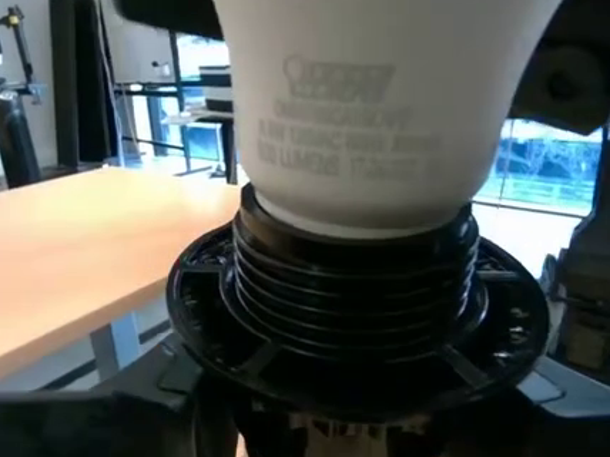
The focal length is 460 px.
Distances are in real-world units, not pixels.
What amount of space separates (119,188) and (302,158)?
1.07 meters

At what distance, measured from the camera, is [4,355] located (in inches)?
17.21

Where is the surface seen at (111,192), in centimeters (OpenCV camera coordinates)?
(-43.1, -8.0, 100.0)

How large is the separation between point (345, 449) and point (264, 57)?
2.37 inches

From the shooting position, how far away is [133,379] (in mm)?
62

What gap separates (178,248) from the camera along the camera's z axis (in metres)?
0.70

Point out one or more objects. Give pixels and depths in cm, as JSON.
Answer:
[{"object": "black socket", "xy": [355, 323], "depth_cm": 6.9}]

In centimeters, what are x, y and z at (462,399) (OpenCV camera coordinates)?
(2.2, 2.4, 6.5)

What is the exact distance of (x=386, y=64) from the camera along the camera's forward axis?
0.186ft

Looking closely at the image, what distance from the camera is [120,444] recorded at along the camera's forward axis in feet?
0.12

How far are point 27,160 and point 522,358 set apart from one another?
89.61 inches

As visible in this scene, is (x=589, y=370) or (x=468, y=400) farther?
(x=589, y=370)

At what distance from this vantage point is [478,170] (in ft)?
0.22

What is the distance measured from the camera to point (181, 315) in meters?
0.07

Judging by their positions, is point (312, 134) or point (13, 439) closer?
point (13, 439)

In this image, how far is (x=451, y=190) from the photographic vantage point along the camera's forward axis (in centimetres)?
6.7

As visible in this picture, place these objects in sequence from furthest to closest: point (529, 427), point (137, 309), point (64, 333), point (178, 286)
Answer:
1. point (137, 309)
2. point (64, 333)
3. point (178, 286)
4. point (529, 427)
